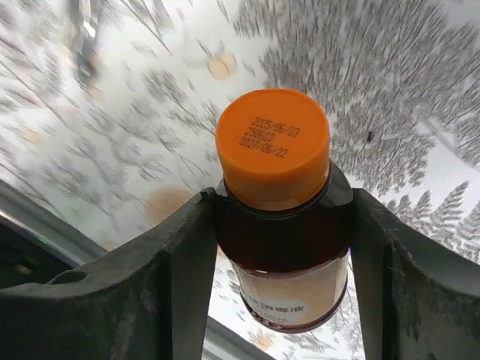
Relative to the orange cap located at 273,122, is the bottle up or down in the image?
down
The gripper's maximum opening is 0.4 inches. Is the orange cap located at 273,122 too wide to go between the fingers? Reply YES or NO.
YES
